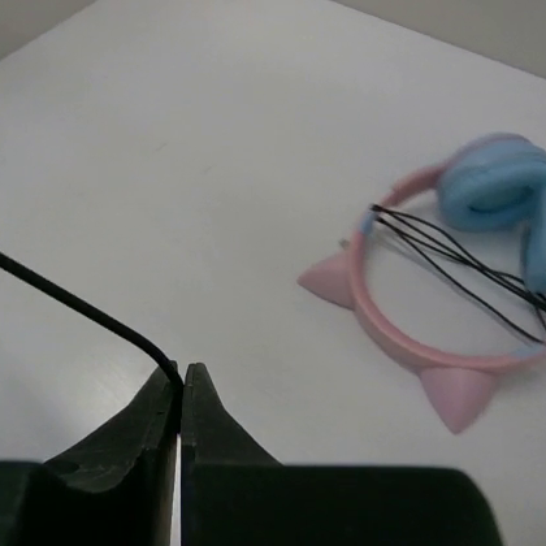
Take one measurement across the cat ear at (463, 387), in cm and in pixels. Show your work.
Physical span ~ 4.1 cm
Edge pixels: (434, 406), (486, 373)
Apparent span = sqrt((486 - 434)**2 + (406 - 373)**2) = 62 px
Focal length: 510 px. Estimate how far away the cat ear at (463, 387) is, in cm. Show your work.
Distance from the camera = focal length * physical span / apparent span = 510 * 4.1 / 62 = 33.7 cm
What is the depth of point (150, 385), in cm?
12.1
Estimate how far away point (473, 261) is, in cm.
41.7
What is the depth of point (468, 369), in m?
0.353
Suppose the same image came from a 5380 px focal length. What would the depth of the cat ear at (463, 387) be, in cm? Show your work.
Distance from the camera = focal length * physical span / apparent span = 5380 * 4.1 / 62 = 355.8 cm
